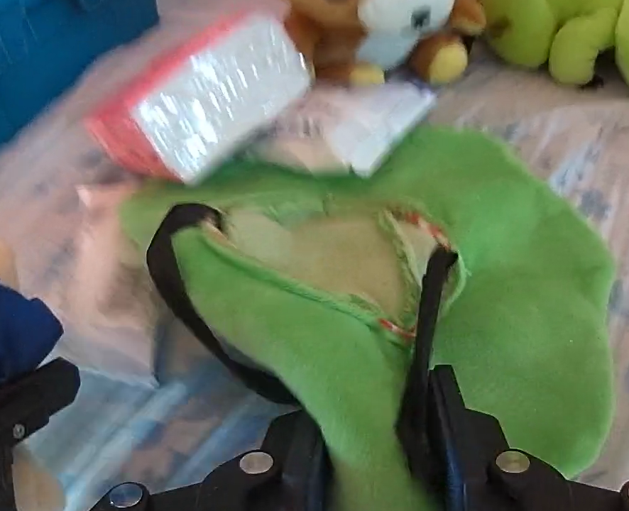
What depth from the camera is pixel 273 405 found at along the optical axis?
0.463 feet

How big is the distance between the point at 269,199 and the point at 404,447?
116mm

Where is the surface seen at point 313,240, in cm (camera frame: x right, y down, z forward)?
(0.0, -0.5, 16.6)

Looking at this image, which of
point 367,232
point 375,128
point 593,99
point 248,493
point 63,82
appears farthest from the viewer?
point 63,82

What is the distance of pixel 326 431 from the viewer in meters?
0.095

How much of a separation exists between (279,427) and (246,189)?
0.116 meters

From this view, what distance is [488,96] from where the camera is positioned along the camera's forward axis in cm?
23.4

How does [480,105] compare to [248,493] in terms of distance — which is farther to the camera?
[480,105]

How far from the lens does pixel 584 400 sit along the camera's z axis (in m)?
0.101

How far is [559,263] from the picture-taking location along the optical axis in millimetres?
139

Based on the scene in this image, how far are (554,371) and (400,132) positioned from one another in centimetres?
12.9

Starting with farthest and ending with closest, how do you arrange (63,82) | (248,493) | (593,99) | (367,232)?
(63,82) > (593,99) > (367,232) > (248,493)

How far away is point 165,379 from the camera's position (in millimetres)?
156

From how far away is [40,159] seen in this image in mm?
303

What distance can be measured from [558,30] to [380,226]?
0.635ft

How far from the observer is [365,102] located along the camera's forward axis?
0.640 feet

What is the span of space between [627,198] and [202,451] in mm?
208

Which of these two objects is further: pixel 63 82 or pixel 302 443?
pixel 63 82

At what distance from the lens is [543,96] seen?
22.8 centimetres

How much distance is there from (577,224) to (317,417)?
124mm

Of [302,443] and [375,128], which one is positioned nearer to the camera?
[302,443]

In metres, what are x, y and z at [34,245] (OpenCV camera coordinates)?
(-0.174, -0.006, 0.230)

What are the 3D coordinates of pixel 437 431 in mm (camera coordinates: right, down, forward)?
(27, 40, 90)
